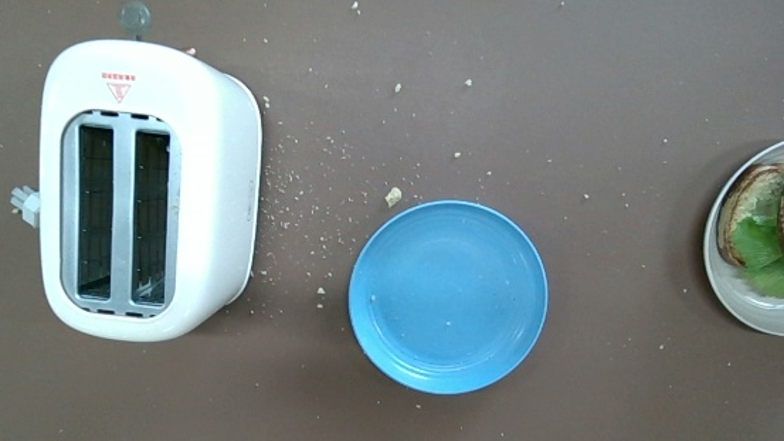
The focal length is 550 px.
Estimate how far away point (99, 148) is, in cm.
42.5
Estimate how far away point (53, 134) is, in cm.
38.5
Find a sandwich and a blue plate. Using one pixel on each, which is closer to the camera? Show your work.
Sandwich: pixel (764, 227), depth ≈ 50.9 cm
Blue plate: pixel (450, 291), depth ≈ 56.2 cm
Comparison: 50.9 < 56.2
Answer: sandwich
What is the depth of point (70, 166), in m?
0.395
